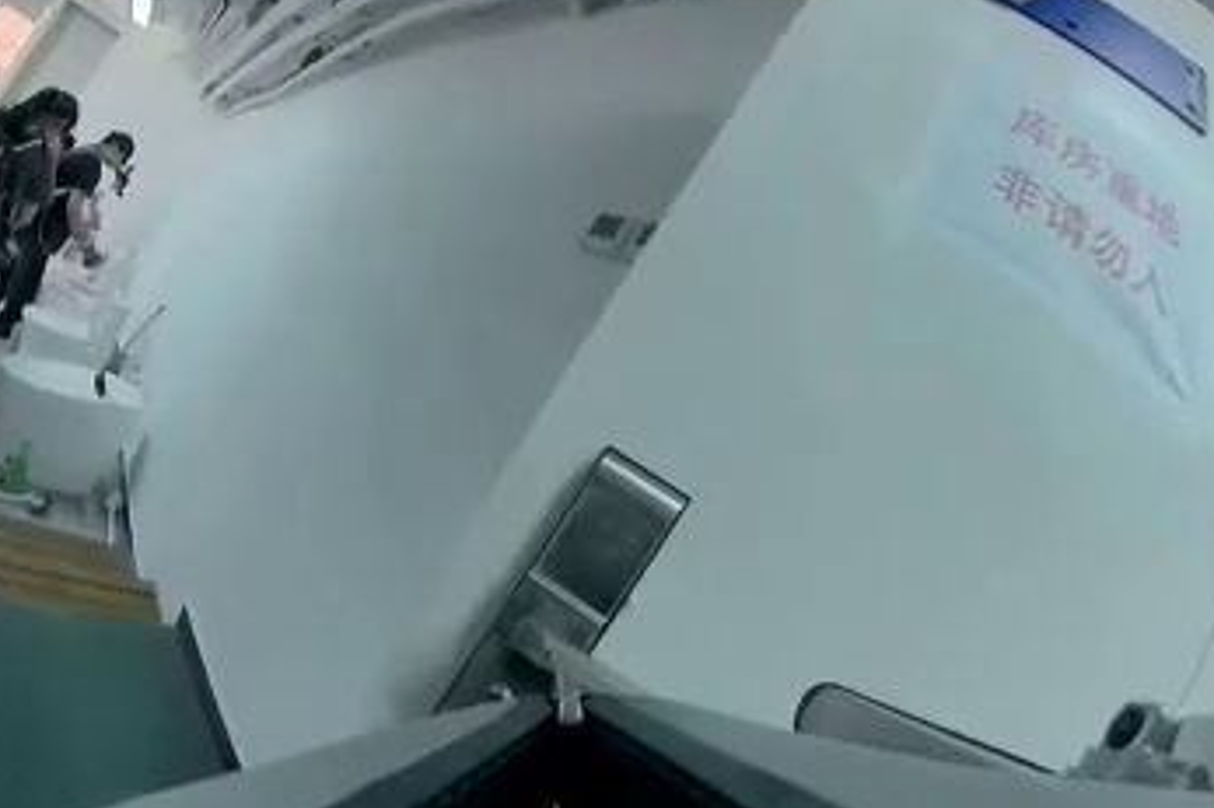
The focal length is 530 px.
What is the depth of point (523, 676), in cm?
36.1
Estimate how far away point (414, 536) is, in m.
0.937
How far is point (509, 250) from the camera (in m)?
1.014
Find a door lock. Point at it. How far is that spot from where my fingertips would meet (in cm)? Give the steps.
Where the fingertips would meet: pixel (579, 689), depth ≈ 11.0 cm
Door lock: pixel (600, 571), depth ≈ 35.5 cm
Ahead = object depth - fingertip depth = 35.5 - 11.0 = 24.5 cm
Right of the fingertips ≈ 3.1 cm
Down from the fingertips ≈ 3.3 cm
Straight-line distance = √(ahead² + right² + down²) = √(24.5² + 3.1² + 3.3²) = 24.9 cm
